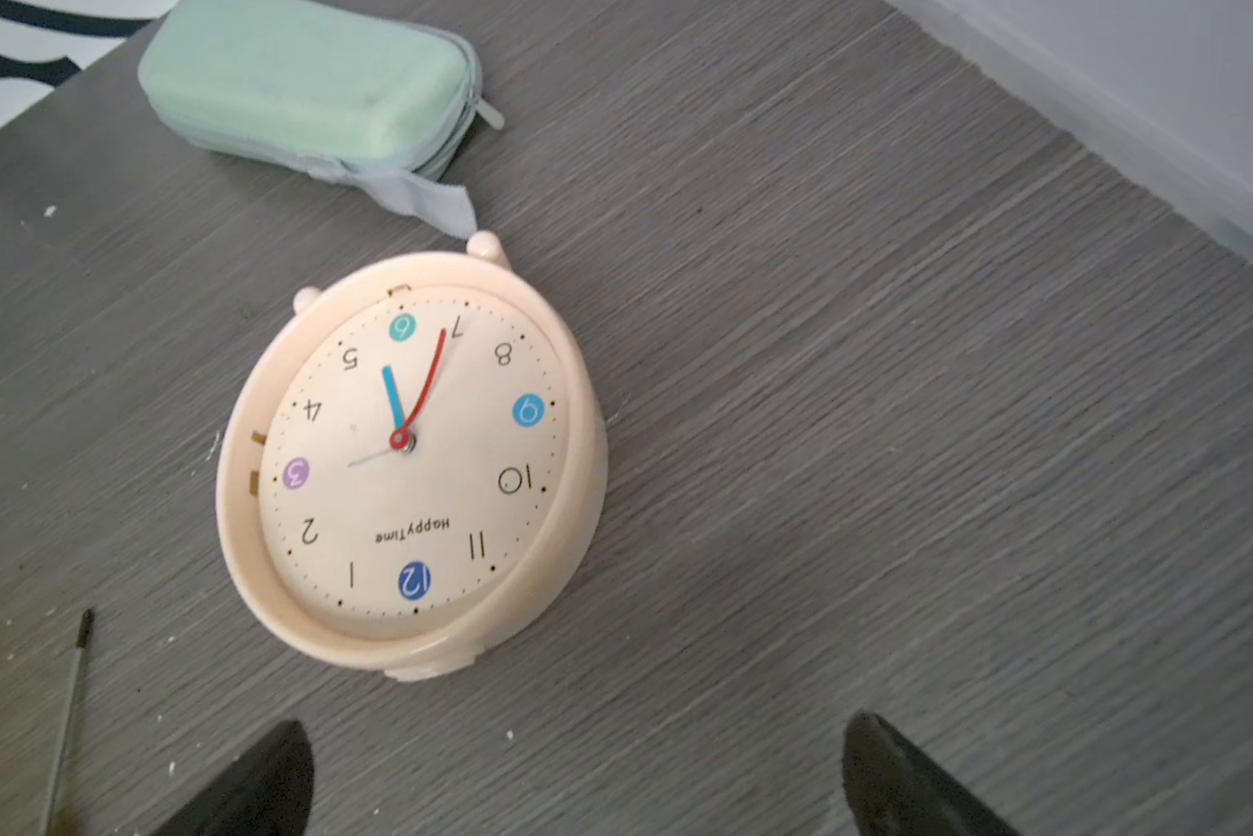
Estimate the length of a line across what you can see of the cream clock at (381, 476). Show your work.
True span: about 12.3 cm
Edge pixels: (219, 531), (597, 405)
Apparent span = sqrt((597 - 219)^2 + (531 - 405)^2) = 398 px
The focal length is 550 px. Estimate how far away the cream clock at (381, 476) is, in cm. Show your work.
Distance = focal length * true span / apparent span = 550 * 12.3 / 398 = 17.0 cm
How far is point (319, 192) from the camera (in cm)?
26.7
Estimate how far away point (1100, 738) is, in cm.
13.4
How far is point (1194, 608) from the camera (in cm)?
13.8
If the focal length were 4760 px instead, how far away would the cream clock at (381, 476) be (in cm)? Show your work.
Distance = focal length * true span / apparent span = 4760 * 12.3 / 398 = 147.1 cm
